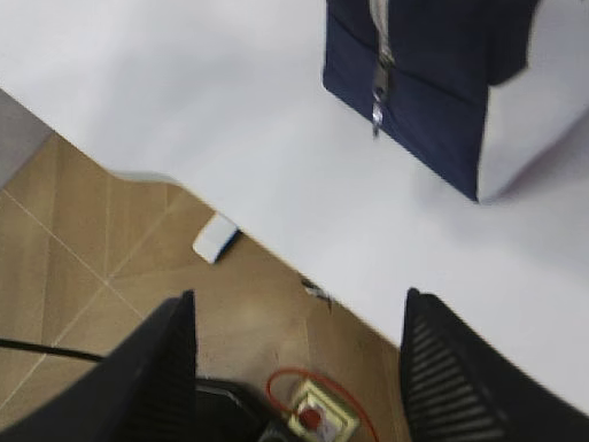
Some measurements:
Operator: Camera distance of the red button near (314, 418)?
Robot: 105.3 cm
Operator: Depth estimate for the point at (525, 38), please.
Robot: 24.2 cm
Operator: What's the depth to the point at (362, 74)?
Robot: 33.6 cm
